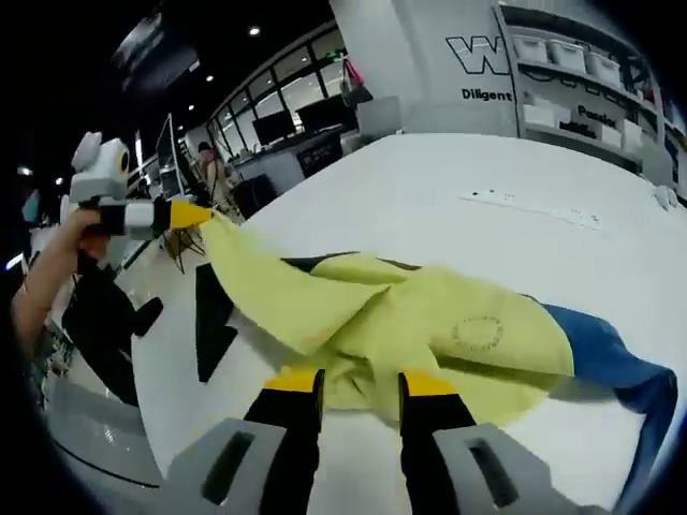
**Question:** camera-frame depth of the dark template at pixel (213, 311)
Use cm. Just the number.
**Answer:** 26.5

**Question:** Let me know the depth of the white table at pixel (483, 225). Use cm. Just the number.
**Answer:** 26.4

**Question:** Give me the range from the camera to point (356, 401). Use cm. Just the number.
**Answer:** 14.6

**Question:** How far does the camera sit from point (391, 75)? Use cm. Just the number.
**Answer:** 167.4

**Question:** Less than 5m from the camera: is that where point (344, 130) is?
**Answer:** yes

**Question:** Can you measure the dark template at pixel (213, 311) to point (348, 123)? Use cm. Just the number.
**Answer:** 245.7

